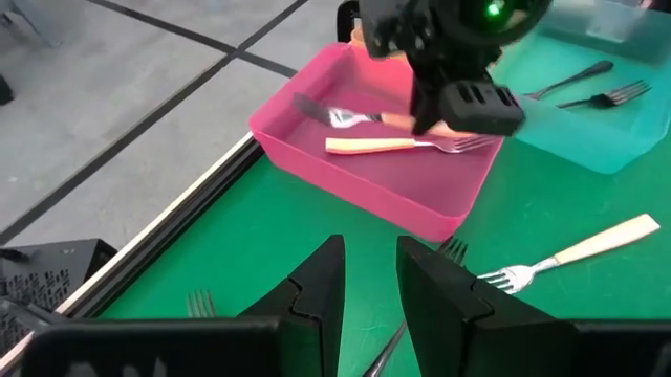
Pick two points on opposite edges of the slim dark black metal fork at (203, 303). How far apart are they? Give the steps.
Physical size: about 2.6 cm
Edges: (188, 306), (213, 302)
Size in pixels = sqrt((213 - 188)^2 + (306 - 302)^2) = 25 px
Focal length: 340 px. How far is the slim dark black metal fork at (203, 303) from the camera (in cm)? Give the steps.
Depth = focal length * physical size / size in pixels = 340 * 2.6 / 25 = 35.4 cm
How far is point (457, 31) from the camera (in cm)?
23.3
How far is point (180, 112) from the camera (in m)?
1.77
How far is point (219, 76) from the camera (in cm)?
191.5
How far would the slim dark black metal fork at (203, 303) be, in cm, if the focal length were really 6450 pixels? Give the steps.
Depth = focal length * physical size / size in pixels = 6450 * 2.6 / 25 = 670.8 cm
